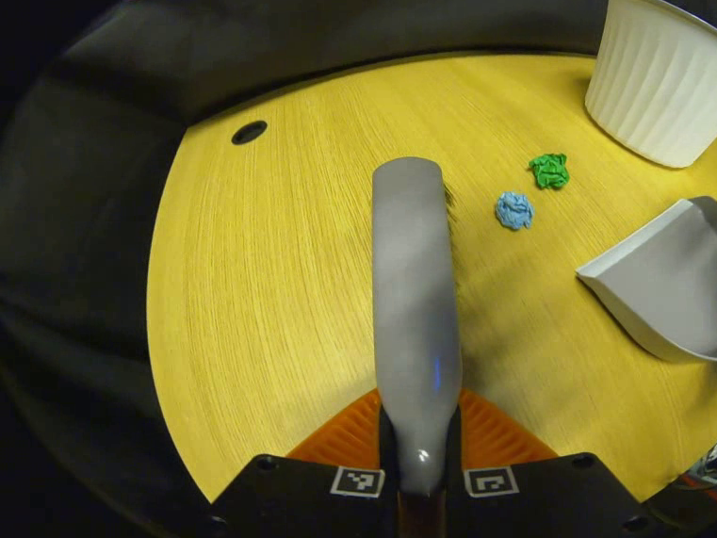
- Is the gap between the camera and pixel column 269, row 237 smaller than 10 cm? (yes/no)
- No.
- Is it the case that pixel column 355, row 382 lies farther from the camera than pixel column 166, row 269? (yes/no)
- No.
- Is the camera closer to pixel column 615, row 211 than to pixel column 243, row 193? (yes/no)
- Yes.
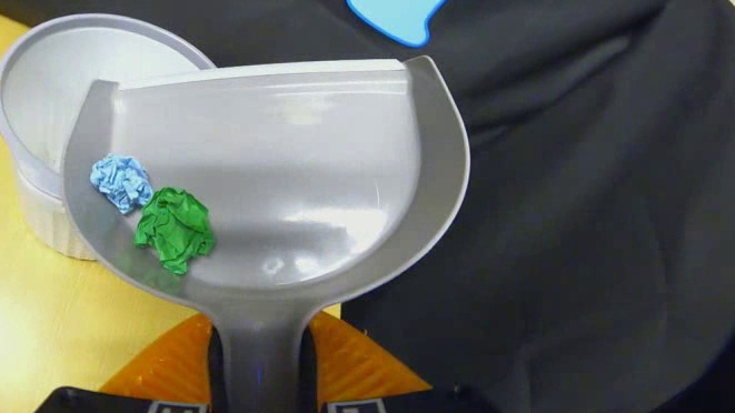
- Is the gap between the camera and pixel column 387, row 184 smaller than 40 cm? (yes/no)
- Yes.
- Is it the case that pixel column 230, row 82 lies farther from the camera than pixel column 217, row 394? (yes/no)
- Yes.
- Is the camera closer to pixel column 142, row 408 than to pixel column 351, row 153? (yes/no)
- Yes.
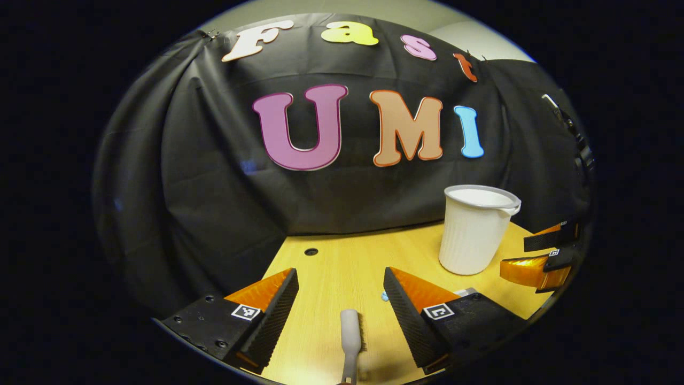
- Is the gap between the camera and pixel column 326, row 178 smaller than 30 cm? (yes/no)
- No.
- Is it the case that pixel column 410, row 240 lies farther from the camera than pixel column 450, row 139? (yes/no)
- Yes.
